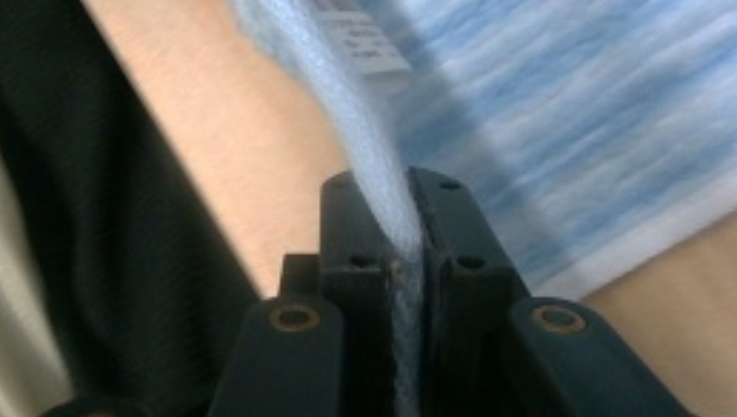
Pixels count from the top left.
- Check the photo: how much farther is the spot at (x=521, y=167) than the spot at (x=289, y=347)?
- 73 mm
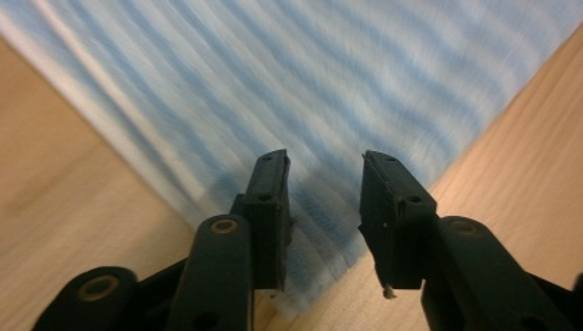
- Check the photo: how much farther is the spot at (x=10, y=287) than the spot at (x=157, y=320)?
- 61 mm
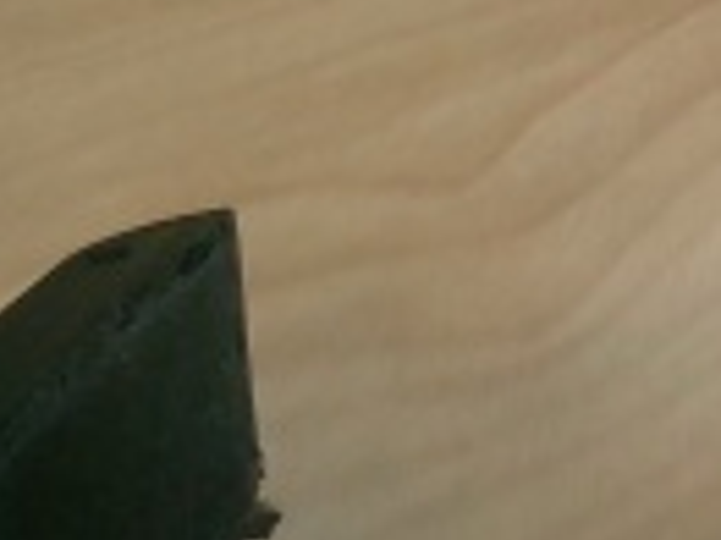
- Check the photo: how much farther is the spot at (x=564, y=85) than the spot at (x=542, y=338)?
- 24 mm
